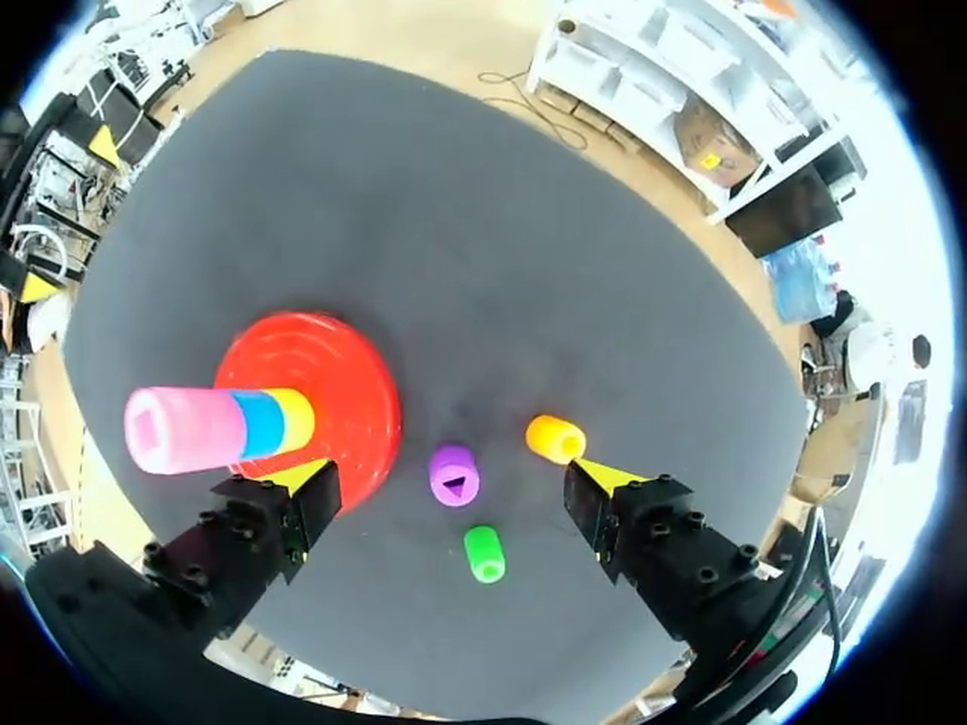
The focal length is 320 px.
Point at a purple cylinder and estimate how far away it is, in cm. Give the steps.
Position in the image: (455, 473)
Endpoints: (429, 475), (478, 475)
Span in pixels = 478 - 429 = 49 px
Real span ≈ 3.1 cm
Depth = focal length × real span / span in pixels = 320 × 3.1 / 49 = 20.2 cm
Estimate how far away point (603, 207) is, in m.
0.278
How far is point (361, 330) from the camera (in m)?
0.249
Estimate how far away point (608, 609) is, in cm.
23.7
